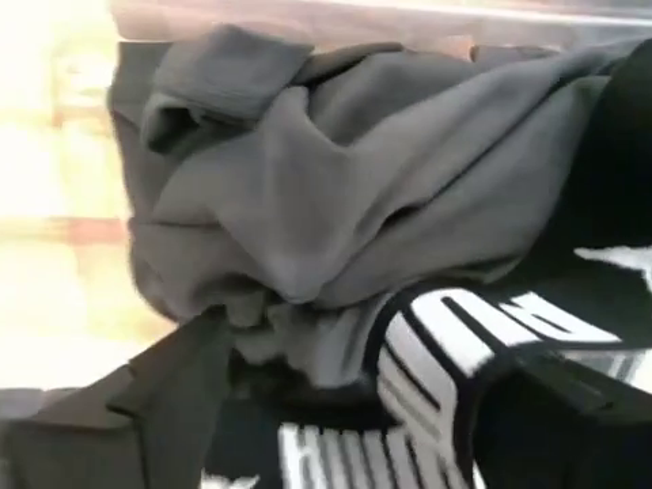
(1) How far is pixel (175, 170) from me, looking through this camera?
1. 0.279m
2. 0.159m
Solution: 2
(2) How far is pixel (29, 256) from me, looking through this camera?
1. 0.456m
2. 1.002m
3. 0.207m
Solution: 3
(3) How far is pixel (14, 135) from me, looking through this camera?
1. 0.052m
2. 0.183m
3. 0.097m
Solution: 2
(4) How far is pixel (203, 99) from me, looking through this camera?
1. 0.303m
2. 0.145m
3. 0.209m
Solution: 2
(5) How far is pixel (553, 162) from me, looking through this camera?
1. 0.158m
2. 0.087m
Solution: 1
(6) How far is pixel (443, 112) from me, looking through this camera?
1. 0.145m
2. 0.080m
Solution: 1
